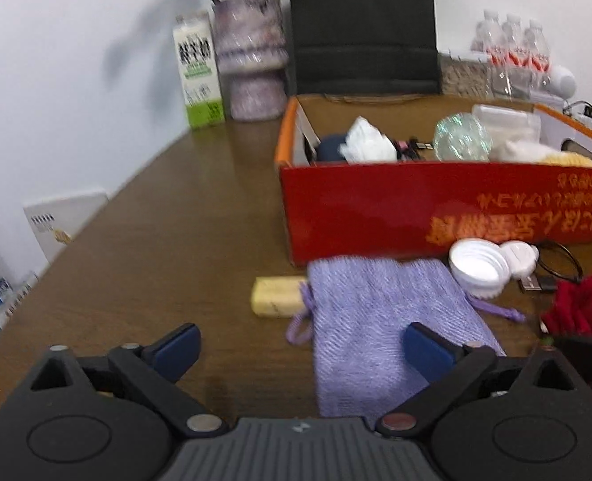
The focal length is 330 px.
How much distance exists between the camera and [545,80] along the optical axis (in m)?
0.520

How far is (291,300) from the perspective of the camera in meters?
0.181

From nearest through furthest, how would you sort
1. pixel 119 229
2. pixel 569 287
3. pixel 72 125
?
pixel 569 287, pixel 119 229, pixel 72 125

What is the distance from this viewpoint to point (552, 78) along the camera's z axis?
51.5cm

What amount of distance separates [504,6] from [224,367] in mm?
829

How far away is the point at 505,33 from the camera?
1.649 feet

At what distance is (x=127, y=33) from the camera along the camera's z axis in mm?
593

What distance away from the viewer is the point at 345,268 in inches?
6.99

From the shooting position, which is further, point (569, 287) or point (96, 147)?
point (96, 147)

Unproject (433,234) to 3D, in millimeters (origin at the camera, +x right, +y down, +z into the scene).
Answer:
(87, -4, 198)

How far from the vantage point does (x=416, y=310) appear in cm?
15.9

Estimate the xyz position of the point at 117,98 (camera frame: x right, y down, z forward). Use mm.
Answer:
(-446, -354, 687)

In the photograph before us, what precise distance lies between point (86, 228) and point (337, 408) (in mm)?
322

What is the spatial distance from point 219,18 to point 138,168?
461mm

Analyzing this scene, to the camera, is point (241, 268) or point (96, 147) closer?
point (241, 268)

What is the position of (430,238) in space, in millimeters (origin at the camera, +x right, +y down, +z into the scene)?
(85, -2, 200)

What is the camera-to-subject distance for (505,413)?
53mm

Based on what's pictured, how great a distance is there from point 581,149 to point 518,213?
0.206 metres

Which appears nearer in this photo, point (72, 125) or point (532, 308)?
point (532, 308)

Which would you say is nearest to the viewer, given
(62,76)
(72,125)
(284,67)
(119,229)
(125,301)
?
(125,301)

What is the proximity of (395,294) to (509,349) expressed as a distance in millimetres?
73

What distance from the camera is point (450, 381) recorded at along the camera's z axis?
73mm

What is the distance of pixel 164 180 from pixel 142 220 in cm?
10.0
